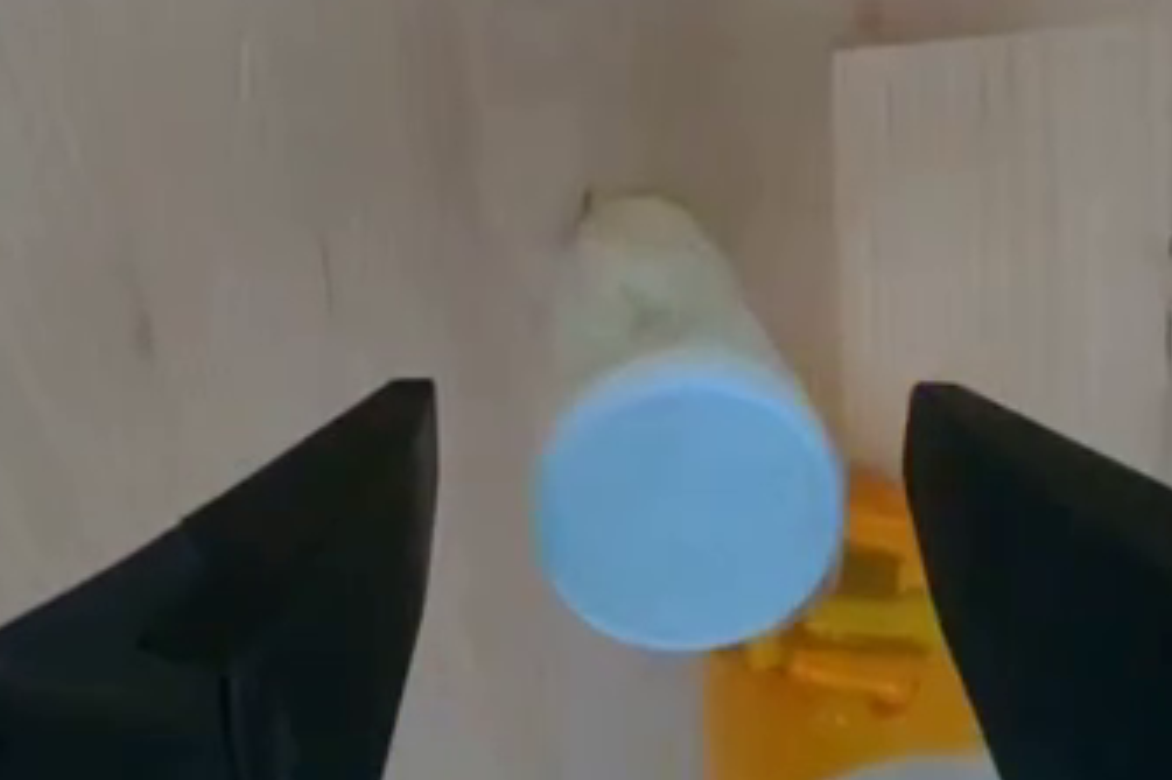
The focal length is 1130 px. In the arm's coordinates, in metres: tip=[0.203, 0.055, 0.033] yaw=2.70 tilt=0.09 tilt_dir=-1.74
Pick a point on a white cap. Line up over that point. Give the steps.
White cap: pixel (690, 473)
Going straight down, the gripper lands at: (676, 422)
Gap right in the image ≈ -0.001 m
Gap up in the image ≈ 0.004 m
Image right, in the arm's axes = (cos(yaw), sin(yaw)) = (cos(2.70), sin(2.70)) = (-0.904, 0.427)
Image up, in the arm's axes = (-sin(yaw), cos(yaw)) = (-0.427, -0.904)
Move = gap right × image right + gap up × image up = -0.001 × (-0.904, 0.427) + 0.004 × (-0.427, -0.904) = (-0.001, -0.004) m
Goal = tip + move = (0.203, 0.055) + (-0.001, -0.004) = (0.202, 0.051) m
Distance to move = √((-0.001)² + (-0.004)²) = 0.004 m
Lined up before moving (within 0.02 m)? 0.004 < 0.02, so yes
